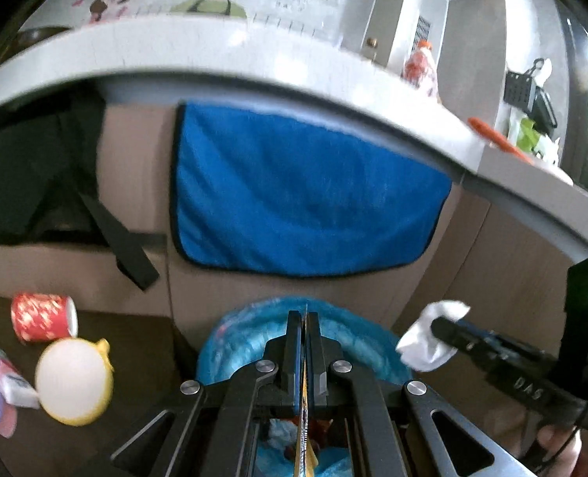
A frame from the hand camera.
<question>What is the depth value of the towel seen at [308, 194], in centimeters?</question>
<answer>About 24.1 centimeters from the camera.</answer>
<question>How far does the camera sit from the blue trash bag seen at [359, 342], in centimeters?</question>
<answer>Roughly 30.9 centimeters.</answer>
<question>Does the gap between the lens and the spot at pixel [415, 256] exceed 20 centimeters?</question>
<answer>Yes</answer>
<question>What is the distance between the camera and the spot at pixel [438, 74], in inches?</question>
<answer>Looks like 22.0 inches.</answer>
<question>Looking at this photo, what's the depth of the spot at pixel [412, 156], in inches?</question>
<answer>Its depth is about 11.0 inches.</answer>
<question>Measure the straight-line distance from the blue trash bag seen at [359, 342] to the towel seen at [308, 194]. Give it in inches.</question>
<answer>I'd say 8.6 inches.</answer>
